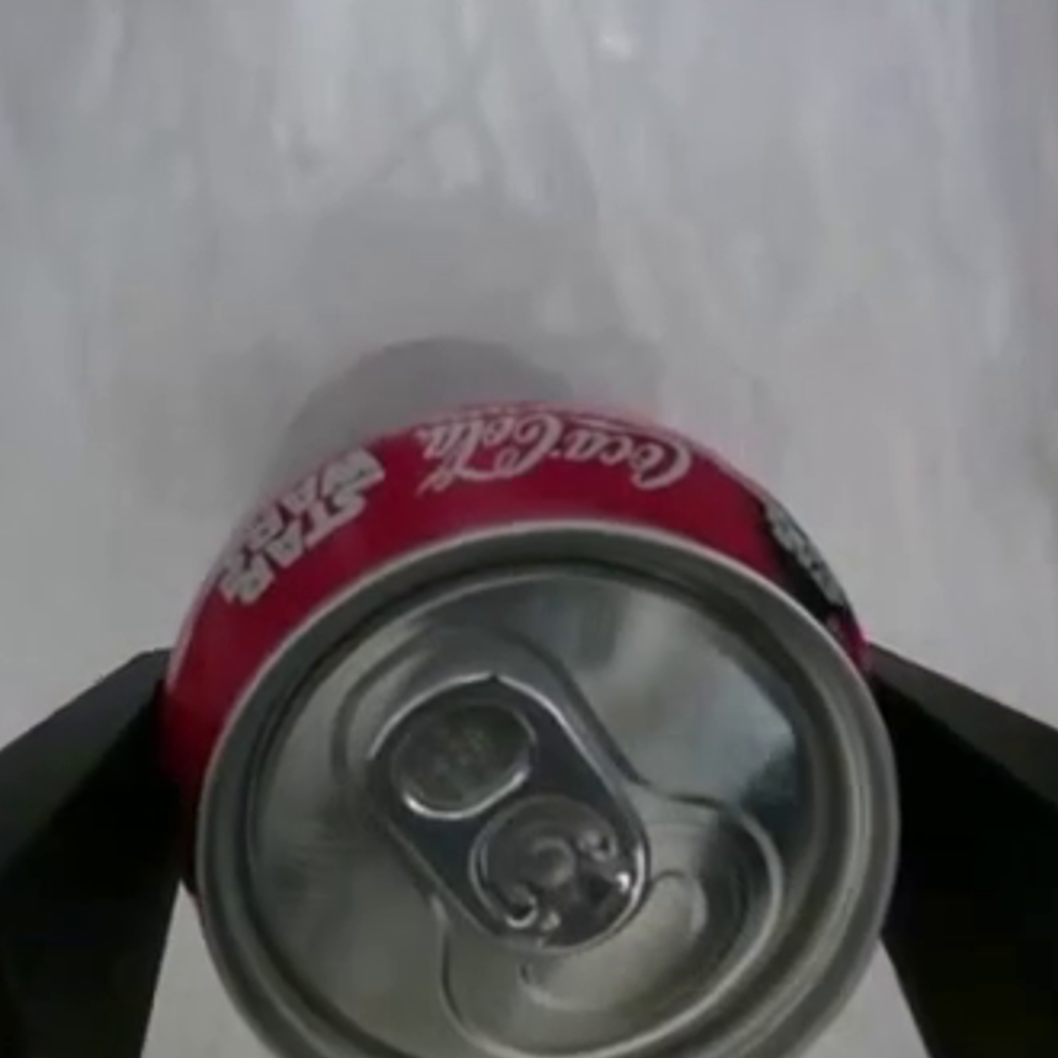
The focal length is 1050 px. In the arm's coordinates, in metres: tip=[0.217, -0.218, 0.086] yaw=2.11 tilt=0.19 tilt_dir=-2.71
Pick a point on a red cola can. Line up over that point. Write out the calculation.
Red cola can: at (530, 780)
Where the gripper would land: (510, 718)
Gap right in the picture ≈ -0.002 m
Gap up in the picture ≈ 0.005 m (measured in the arm's xy plane; from this camera angle, the point appears below the landing spot)
Picture right, in the arm's axes = (cos(yaw), sin(yaw)) = (cos(2.11), sin(2.11)) = (-0.513, 0.858)
Picture up, in the arm's axes = (-sin(yaw), cos(yaw)) = (-0.858, -0.513)
Move = gap right · picture right + gap up · picture up = -0.002 · (-0.513, 0.858) + 0.005 · (-0.858, -0.513) = (-0.003, -0.004) m
Goal = tip + move = (0.217, -0.218) + (-0.003, -0.004) = (0.214, -0.222) m
Length of the move = √((-0.003)² + (-0.004)²) = 0.005 m
Already lined up (within 0.02 m)? 0.005 < 0.02, so yes
